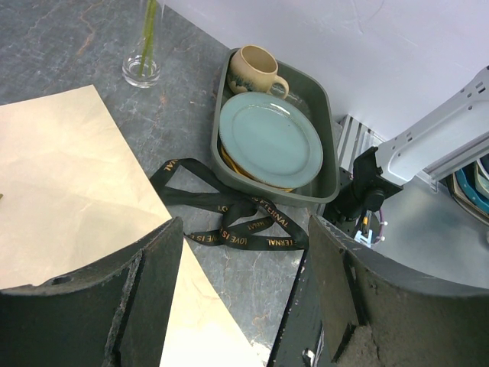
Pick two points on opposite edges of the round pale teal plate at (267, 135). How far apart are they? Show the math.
True size: about 21.5 cm
Edges: (225, 104), (315, 174)
Apparent size = sqrt((315 - 225)^2 + (174 - 104)^2) = 114 px
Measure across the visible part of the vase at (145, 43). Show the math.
True size: about 6.7 cm
Edges: (128, 42), (160, 44)
Apparent size = sqrt((160 - 128)^2 + (44 - 42)^2) = 32 px
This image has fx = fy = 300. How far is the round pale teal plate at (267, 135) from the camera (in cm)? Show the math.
Distance = focal length * true size / apparent size = 300 * 21.5 / 114 = 56.6 cm
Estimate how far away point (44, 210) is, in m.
0.394
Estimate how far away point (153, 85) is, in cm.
58.1
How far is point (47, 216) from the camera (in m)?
0.391
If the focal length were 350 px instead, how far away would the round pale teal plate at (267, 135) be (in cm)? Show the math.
Distance = focal length * true size / apparent size = 350 * 21.5 / 114 = 66.0 cm
